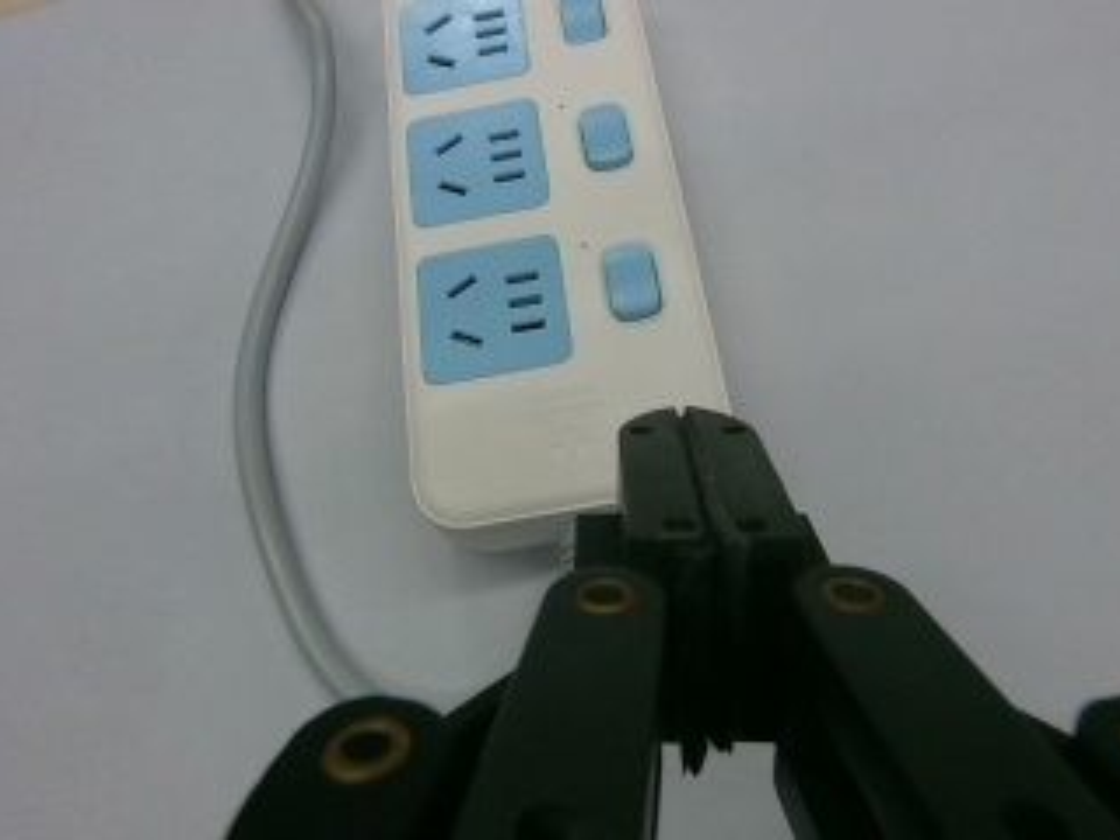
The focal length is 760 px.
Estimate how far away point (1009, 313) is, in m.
0.195
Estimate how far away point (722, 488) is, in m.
0.091
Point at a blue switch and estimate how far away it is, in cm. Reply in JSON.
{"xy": [631, 281], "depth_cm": 17.2}
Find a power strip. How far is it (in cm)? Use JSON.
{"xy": [561, 341], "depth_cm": 17.0}
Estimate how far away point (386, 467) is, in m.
0.195
